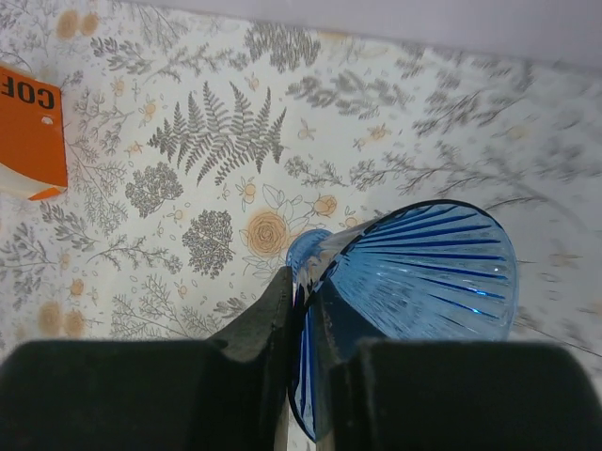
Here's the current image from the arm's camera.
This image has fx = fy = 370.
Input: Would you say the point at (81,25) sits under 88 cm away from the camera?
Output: Yes.
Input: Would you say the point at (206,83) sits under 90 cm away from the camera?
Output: Yes.
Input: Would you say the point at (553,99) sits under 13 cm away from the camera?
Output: No.
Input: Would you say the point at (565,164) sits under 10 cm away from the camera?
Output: No.
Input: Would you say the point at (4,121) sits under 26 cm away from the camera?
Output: No.
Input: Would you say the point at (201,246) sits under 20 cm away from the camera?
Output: No.
